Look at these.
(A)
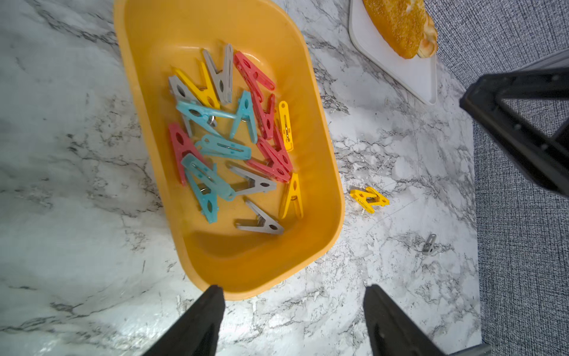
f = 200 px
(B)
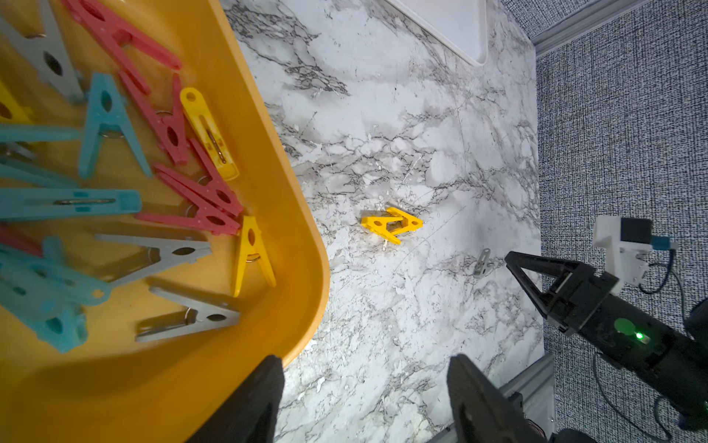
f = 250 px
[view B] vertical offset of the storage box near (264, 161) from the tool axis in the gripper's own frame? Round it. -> up 2 inches
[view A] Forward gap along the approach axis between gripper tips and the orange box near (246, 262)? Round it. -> approx. 3 inches
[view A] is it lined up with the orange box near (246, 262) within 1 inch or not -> no
